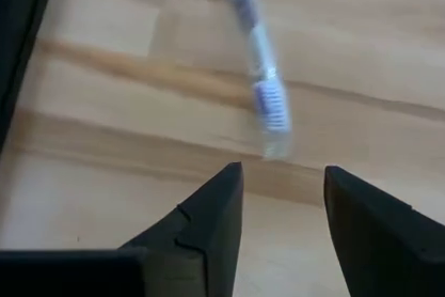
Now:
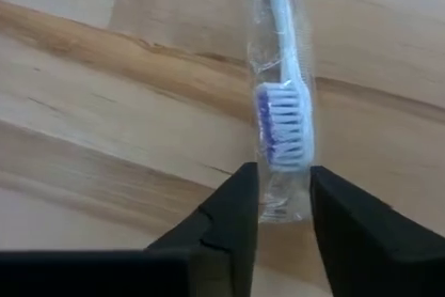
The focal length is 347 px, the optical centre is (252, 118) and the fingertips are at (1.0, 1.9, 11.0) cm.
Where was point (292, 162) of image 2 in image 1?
[278, 124]
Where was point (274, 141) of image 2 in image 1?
[267, 112]
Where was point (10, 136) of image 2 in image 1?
[87, 129]
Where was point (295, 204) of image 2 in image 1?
[278, 150]
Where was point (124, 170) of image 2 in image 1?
[168, 145]
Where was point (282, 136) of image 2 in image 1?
[271, 109]
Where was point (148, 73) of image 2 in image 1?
[178, 83]
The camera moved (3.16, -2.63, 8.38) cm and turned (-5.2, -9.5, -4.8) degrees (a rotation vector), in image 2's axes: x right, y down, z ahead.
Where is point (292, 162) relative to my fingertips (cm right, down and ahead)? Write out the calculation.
Match in image 1: (278, 124)
Lens distortion: small
Corrected for the turn = (278, 124) rotated by (5.2, 9.5, 4.8) degrees = (338, 97)
Parallax in y = 97 − 162 = -65 px
Pixels from centre = 97 − 118 = -21 px
Depth = (focal length × move down − pixels from centre × move ahead) / parallax = (347 × (-2.63) − (-21) × 8.38) / (-65) = (-912.61 − (-175.98)) / (-65) = -736.63 / (-65) = 11.3 cm
Right of the camera = (x − centre x) × depth / focal length = (292 − 252) × 11.3 / 347 = 1.3 cm
Down from the camera = (y − centre y) × depth / focal length = (162 − 118) × 11.3 / 347 = 1.4 cm
Offset = (right, down, depth) − fingertips = (1.3, 1.4, 11.3) − (1.0, 1.9, 11.0) = (0.3, -0.5, 0.3) cm
Would the fingertips close on that exact spot? yes
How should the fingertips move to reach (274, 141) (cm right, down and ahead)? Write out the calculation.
Match in image 1: (267, 112)
Lens distortion: small
Corrected for the turn = (267, 112) rotated by (5.2, 9.5, 4.8) degrees = (328, 84)
Parallax in y = 84 − 141 = -57 px
Pixels from centre = 84 − 118 = -34 px
Depth = (focal length × move down − pixels from centre × move ahead) / parallax = (347 × (-2.63) − (-34) × 8.38) / (-57) = (-912.61 − (-284.92)) / (-57) = -627.69 / (-57) = 11.0 cm
Right of the camera = (x − centre x) × depth / focal length = (274 − 252) × 11.0 / 347 = 0.7 cm
Down from the camera = (y − centre y) × depth / focal length = (141 − 118) × 11.0 / 347 = 0.7 cm
Offset = (right, down, depth) − fingertips = (0.7, 0.7, 11.0) − (1.0, 1.9, 11.0) = (-0.3, -1.2, 0.0) cm
Would the fingertips close on that exact spot? maybe
